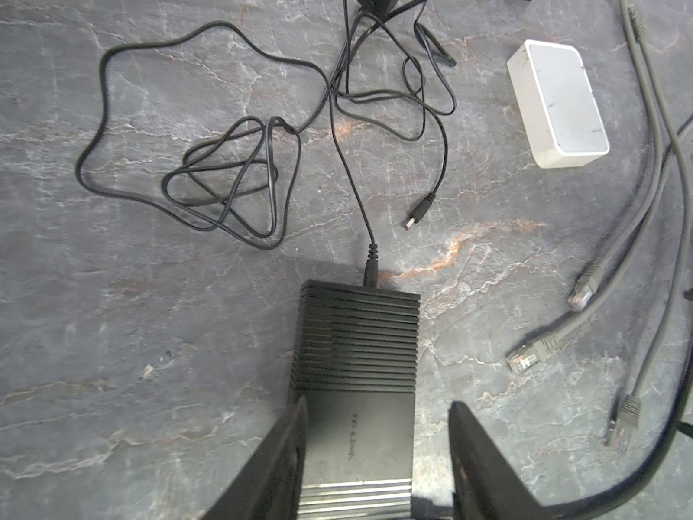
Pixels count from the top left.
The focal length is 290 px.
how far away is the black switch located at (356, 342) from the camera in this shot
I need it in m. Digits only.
0.155

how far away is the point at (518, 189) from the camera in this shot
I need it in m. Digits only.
0.237

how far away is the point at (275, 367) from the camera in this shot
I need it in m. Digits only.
0.169

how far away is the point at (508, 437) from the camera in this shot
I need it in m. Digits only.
0.195

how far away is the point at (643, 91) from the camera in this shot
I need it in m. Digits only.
0.312

